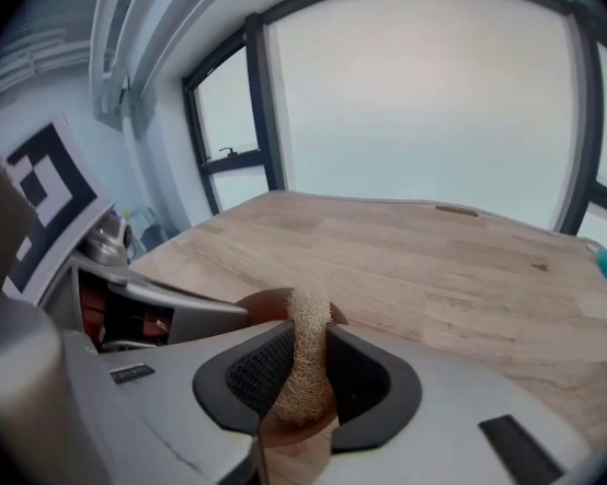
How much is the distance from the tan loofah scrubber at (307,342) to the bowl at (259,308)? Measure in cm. Looks like 5.2 cm.
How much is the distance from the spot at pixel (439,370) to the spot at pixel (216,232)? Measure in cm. Looks like 44.6 cm.
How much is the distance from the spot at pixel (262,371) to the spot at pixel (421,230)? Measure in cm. Looks like 32.9 cm.
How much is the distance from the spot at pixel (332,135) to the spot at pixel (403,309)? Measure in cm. Looks like 82.1 cm.
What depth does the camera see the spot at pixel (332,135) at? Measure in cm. I'd say 71.2 cm.
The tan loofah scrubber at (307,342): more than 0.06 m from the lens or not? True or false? true
